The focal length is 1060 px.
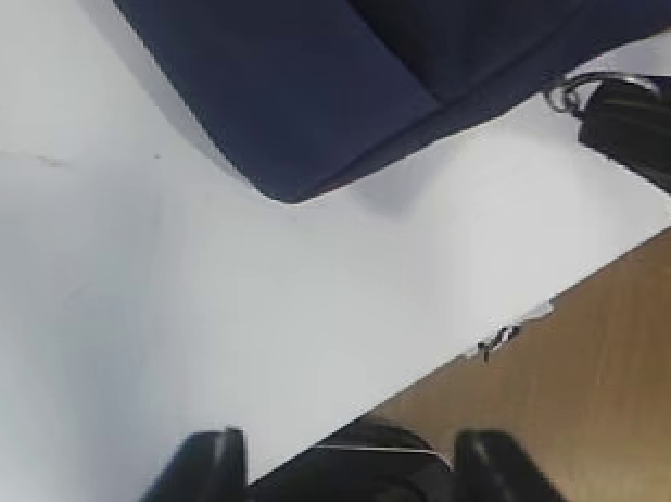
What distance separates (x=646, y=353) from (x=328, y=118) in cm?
118.7

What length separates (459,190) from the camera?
0.44 meters

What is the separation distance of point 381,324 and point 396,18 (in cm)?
16.4

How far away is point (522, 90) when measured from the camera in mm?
284

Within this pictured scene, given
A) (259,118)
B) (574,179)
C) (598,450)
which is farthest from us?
(598,450)

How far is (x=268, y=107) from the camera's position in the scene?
34.0 centimetres

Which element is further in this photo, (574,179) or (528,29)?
(574,179)

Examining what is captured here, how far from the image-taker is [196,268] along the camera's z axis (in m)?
0.39

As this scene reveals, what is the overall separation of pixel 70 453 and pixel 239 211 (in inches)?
4.09

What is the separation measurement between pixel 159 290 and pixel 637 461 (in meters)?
1.16

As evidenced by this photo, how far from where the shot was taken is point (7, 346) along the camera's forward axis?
0.36 m

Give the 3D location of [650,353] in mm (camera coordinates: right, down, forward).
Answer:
(419, 136, 1429)

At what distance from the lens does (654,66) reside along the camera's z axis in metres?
0.49

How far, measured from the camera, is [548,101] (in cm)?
43.6

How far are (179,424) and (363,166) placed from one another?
11.9 cm

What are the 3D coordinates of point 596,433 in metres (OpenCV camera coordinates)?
(0.335, 0.234, 1.382)

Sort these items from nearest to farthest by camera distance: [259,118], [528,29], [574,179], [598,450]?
[528,29] → [259,118] → [574,179] → [598,450]

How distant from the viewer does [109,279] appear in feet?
1.22

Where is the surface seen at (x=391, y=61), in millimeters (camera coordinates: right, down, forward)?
(15, -52, 292)

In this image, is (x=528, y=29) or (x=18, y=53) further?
(x=18, y=53)

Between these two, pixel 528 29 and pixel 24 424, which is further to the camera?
pixel 24 424

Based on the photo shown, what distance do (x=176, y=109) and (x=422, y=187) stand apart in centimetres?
10.6

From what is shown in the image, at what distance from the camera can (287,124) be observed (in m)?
0.34
